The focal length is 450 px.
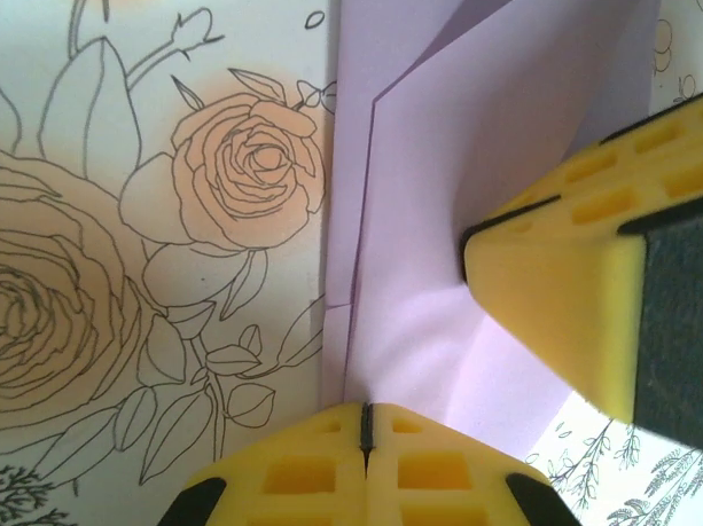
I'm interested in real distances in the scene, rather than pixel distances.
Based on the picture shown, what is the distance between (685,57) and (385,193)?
0.11 metres

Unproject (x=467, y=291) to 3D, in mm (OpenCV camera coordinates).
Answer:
(27, 7, 102)

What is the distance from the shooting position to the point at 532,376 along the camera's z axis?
0.390 feet

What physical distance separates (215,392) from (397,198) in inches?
1.97

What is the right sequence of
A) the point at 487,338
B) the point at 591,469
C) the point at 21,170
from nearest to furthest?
1. the point at 21,170
2. the point at 487,338
3. the point at 591,469

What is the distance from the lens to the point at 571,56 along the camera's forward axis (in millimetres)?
106

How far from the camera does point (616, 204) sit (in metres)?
0.07

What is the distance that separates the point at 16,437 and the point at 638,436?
0.565ft

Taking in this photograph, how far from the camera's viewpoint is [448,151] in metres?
0.09

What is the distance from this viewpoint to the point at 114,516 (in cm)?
7.4

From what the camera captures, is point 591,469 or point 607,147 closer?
point 607,147

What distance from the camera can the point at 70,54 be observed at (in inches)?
2.43

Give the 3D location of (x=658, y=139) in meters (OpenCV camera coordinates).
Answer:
(0.057, -0.023, 0.082)

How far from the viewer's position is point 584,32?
0.350ft

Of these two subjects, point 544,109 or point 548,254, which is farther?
point 544,109

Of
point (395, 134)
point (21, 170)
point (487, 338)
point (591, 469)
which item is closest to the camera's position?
point (21, 170)

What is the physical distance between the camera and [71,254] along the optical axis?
0.07 metres

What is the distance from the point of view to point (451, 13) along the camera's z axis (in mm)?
88

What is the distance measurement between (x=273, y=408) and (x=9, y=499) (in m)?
0.04

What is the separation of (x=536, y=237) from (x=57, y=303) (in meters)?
0.08

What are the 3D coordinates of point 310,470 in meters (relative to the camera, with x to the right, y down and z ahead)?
(-0.007, 0.034, 0.072)

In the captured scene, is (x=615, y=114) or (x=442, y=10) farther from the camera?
(x=615, y=114)
